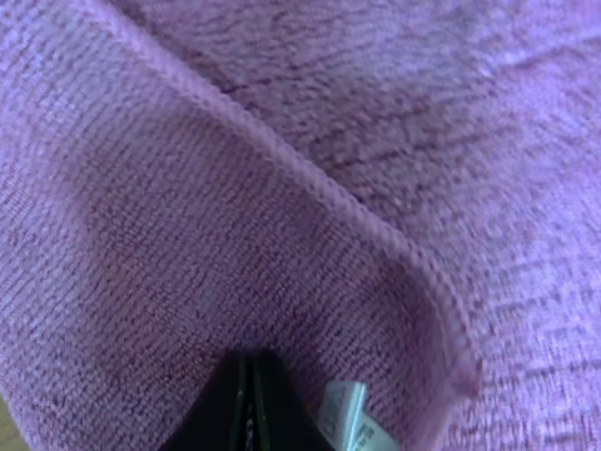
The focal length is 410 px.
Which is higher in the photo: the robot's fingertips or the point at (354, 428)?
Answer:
the robot's fingertips
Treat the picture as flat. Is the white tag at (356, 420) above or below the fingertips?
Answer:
below
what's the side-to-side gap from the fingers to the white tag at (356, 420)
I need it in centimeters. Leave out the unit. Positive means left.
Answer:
-2.5
